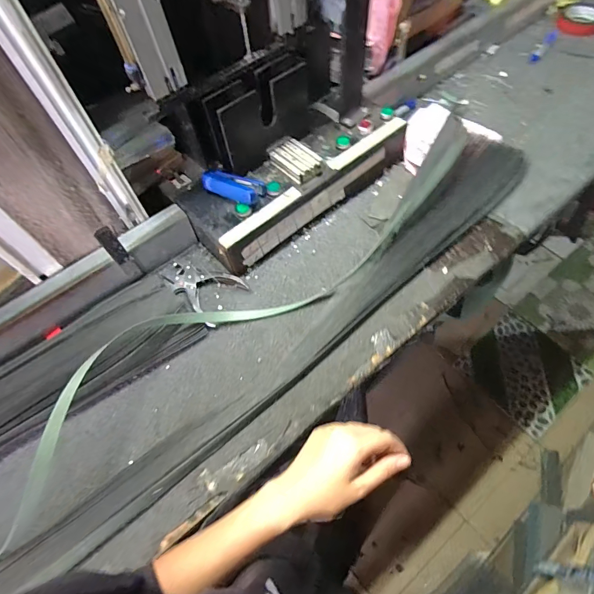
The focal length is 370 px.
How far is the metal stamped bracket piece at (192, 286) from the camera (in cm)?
64.8
